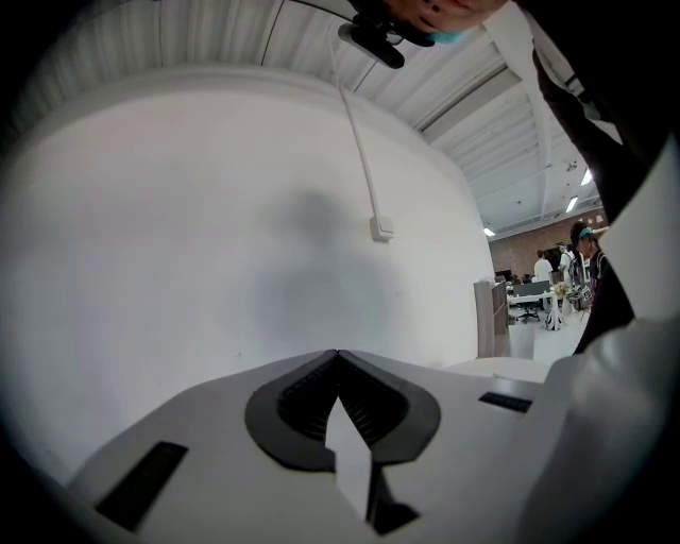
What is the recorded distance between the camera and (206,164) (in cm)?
36.3

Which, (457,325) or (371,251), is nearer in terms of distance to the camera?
(371,251)

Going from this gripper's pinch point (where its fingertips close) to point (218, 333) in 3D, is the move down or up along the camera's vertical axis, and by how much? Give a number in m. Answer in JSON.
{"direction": "down", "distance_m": 0.098}

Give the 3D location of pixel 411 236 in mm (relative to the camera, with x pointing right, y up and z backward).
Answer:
(356, 171, -732)

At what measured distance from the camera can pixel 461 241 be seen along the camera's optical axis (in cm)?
106.3

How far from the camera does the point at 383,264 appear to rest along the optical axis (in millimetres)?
606

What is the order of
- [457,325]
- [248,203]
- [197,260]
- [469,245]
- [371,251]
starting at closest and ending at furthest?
[197,260]
[248,203]
[371,251]
[457,325]
[469,245]

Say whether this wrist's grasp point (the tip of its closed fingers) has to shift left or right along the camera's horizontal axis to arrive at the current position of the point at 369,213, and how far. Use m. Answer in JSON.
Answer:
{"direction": "right", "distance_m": 0.116}

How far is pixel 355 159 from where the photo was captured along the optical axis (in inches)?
25.78

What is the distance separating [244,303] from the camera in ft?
1.215

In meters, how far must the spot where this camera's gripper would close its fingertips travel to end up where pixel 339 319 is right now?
0.382

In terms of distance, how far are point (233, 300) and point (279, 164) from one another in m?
0.466

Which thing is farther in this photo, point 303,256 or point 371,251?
point 371,251

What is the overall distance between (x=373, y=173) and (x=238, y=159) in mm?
575

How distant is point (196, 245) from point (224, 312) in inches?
7.48

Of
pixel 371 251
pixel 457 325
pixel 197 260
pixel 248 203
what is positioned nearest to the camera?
pixel 197 260

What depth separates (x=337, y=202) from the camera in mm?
559

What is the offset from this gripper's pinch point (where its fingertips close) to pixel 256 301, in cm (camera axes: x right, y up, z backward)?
(-21.9, -2.3, -27.5)

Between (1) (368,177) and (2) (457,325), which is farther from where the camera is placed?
(2) (457,325)

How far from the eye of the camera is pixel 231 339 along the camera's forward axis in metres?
0.338

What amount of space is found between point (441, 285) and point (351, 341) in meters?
0.628

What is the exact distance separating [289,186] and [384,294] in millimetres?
505

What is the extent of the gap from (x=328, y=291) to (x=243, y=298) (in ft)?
0.781

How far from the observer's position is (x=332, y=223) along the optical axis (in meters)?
0.532

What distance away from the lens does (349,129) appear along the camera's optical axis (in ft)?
2.271

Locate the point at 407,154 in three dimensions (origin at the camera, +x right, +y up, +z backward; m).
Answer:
(0.481, 0.819, -0.926)

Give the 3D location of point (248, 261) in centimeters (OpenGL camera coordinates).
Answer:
(-23.8, 2.6, -39.1)
